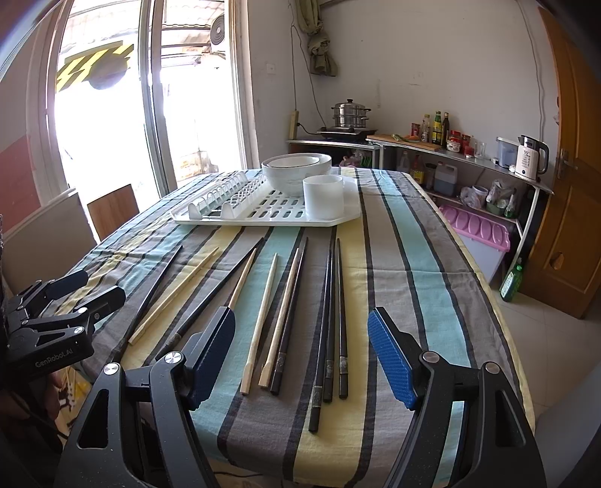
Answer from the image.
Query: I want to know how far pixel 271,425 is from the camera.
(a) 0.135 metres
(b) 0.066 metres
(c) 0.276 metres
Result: a
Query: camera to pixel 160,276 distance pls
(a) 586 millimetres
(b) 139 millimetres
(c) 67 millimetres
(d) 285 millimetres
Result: d
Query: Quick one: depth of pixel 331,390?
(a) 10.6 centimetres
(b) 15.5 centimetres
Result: b
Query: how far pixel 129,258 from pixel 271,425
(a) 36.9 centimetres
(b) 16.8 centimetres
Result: a
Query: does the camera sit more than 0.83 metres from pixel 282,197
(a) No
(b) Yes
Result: a
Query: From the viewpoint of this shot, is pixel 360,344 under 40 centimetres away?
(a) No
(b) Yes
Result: b
